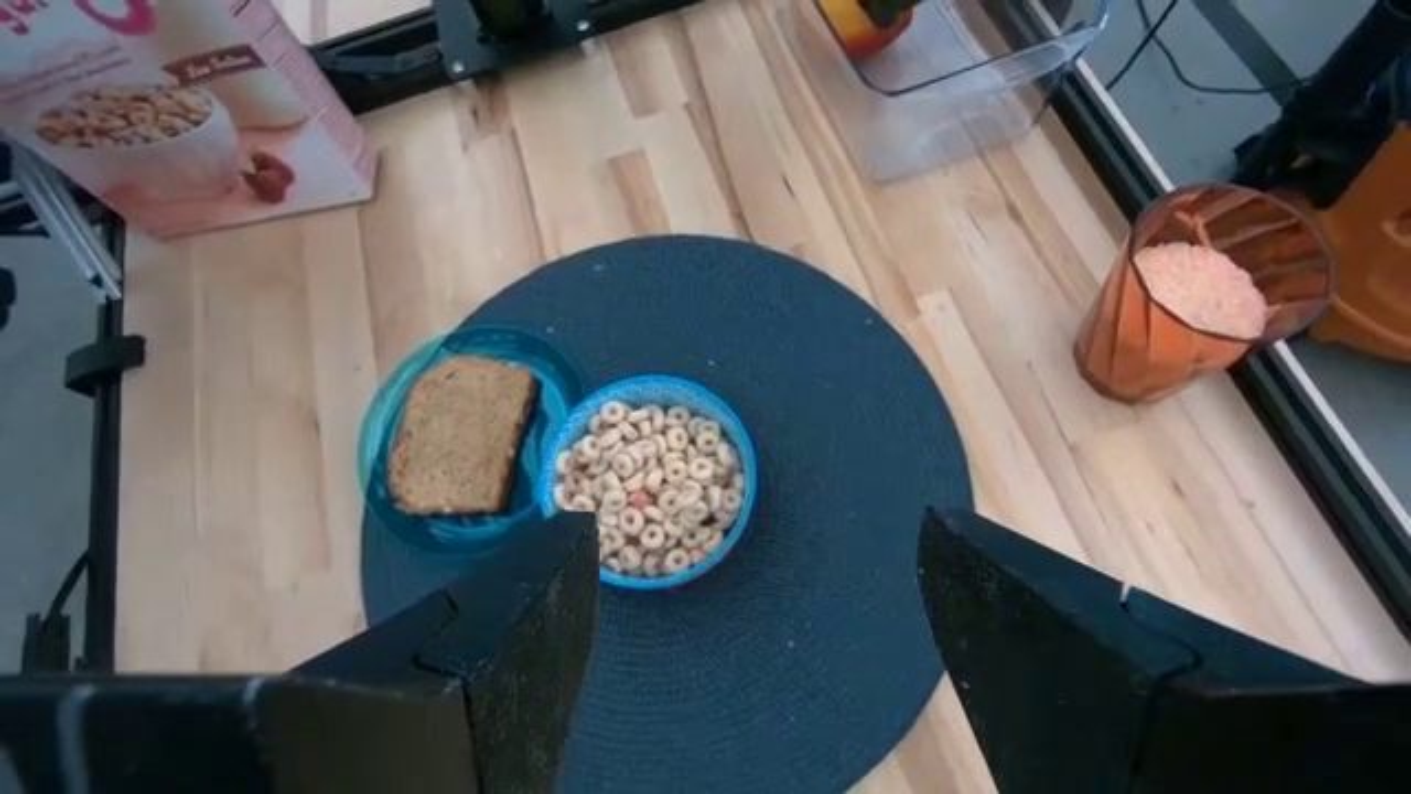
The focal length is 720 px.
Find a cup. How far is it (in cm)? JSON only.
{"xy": [1143, 351], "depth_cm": 37.6}
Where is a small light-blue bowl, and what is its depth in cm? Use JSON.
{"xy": [664, 389], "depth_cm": 41.6}
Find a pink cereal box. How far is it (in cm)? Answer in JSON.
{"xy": [168, 95], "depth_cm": 46.2}
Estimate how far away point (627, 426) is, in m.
0.411
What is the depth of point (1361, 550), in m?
0.389
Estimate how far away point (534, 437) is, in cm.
46.9
